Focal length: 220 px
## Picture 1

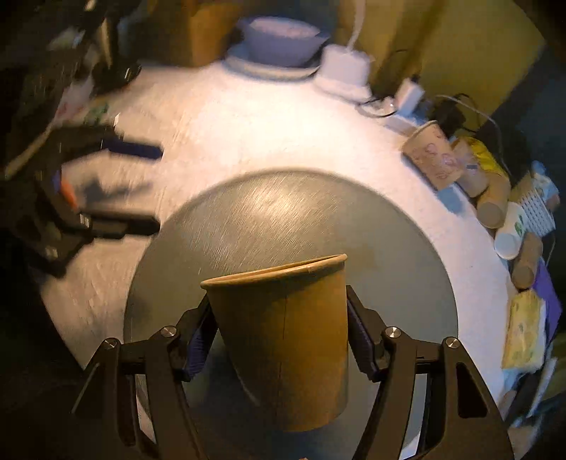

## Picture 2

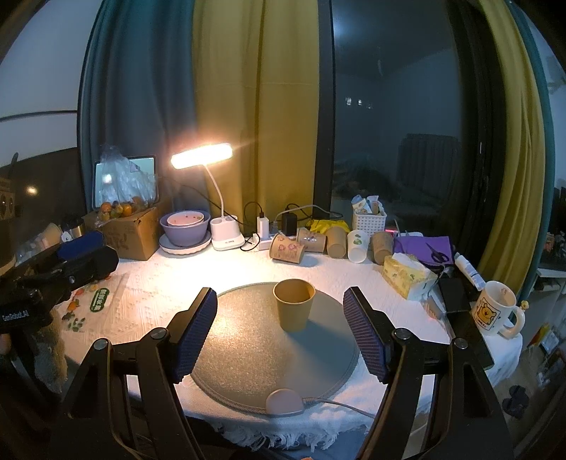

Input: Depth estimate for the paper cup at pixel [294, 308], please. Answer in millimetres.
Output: 327 mm
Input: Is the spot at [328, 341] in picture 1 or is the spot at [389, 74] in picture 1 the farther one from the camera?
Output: the spot at [389, 74] in picture 1
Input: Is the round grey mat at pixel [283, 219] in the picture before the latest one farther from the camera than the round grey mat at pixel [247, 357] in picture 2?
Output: no
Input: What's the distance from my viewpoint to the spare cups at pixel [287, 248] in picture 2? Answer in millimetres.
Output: 568 mm
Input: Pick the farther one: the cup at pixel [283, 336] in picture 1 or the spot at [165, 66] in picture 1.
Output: the spot at [165, 66] in picture 1
